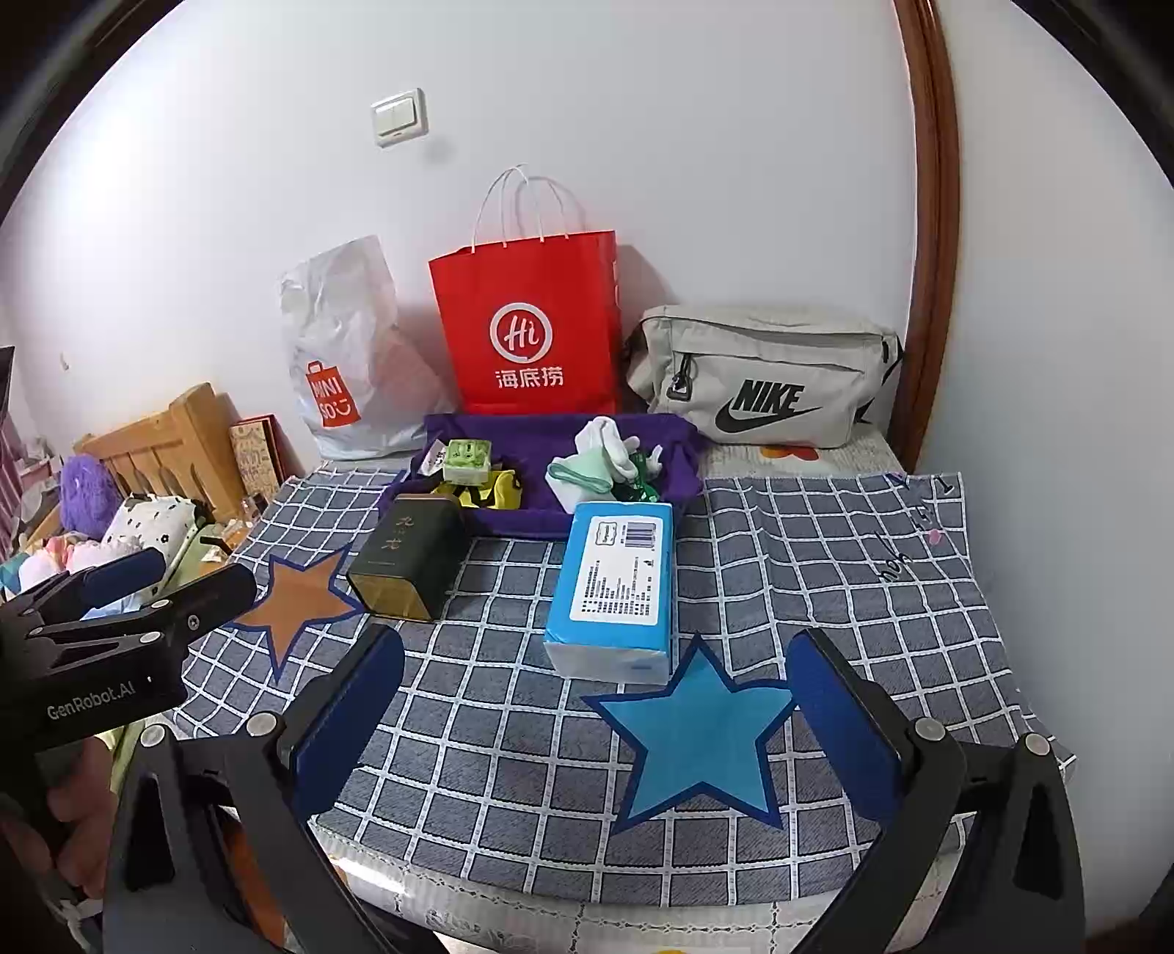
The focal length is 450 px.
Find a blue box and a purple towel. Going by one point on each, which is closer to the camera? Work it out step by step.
Blue box: at (609, 624), depth: about 31.6 cm
Purple towel: at (527, 442), depth: about 61.9 cm
Comparison: 31.6 < 61.9
Answer: blue box
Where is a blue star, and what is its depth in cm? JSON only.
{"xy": [698, 737], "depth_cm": 28.8}
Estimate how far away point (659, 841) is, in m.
0.228
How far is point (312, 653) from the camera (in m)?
0.362
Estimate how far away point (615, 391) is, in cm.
60.8
